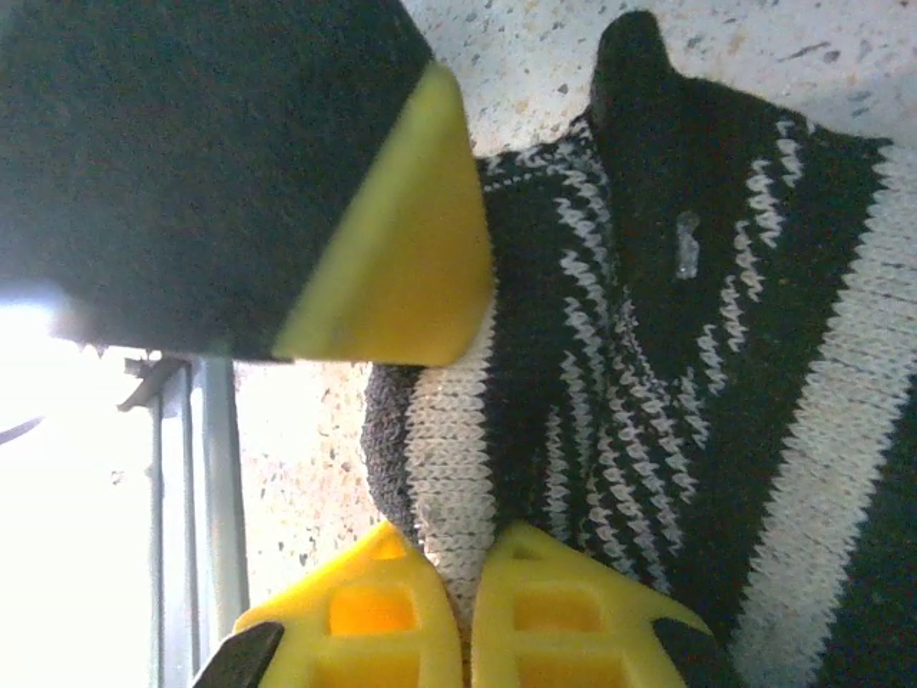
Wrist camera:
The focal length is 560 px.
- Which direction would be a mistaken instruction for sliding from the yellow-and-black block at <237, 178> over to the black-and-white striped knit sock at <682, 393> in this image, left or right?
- left
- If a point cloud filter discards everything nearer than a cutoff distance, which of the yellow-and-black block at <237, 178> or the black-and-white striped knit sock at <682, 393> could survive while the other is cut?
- the black-and-white striped knit sock
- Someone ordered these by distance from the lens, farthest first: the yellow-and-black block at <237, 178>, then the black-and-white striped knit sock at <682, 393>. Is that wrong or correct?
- wrong
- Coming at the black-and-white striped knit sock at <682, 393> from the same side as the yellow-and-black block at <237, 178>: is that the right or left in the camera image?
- left
